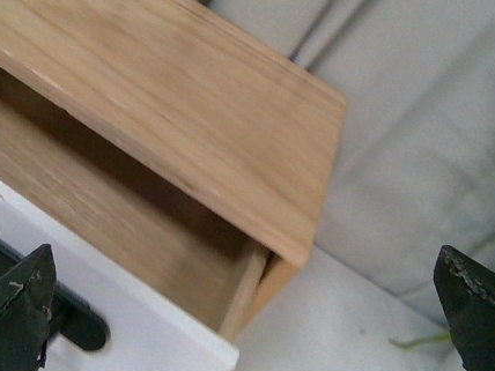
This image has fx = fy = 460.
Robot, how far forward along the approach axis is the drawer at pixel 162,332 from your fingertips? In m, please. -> 0.059 meters
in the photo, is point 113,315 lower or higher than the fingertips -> Lower
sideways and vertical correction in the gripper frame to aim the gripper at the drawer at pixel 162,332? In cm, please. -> Left: 2.4 centimeters / down: 9.9 centimeters
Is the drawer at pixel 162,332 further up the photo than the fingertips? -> No
